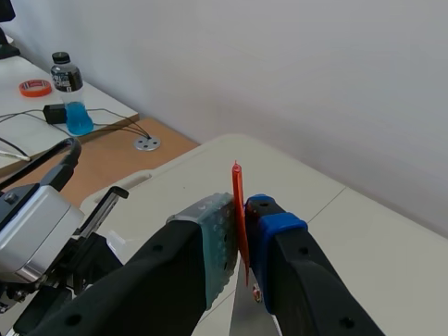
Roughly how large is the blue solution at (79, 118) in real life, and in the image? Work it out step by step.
True size ~ 9.2 cm
Edge pixels: (78, 102), (80, 134)
Size in the image = sqrt((80 - 78)**2 + (134 - 102)**2) = 32 px
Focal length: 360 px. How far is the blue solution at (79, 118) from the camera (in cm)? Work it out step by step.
Distance from the camera = focal length * true size / size in the image = 360 * 9.2 / 32 = 103.5 cm
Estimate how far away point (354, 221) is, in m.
0.594
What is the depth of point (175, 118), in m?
1.088
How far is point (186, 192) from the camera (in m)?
0.604
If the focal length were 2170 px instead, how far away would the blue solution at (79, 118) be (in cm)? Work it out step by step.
Distance from the camera = focal length * true size / size in the image = 2170 * 9.2 / 32 = 623.9 cm
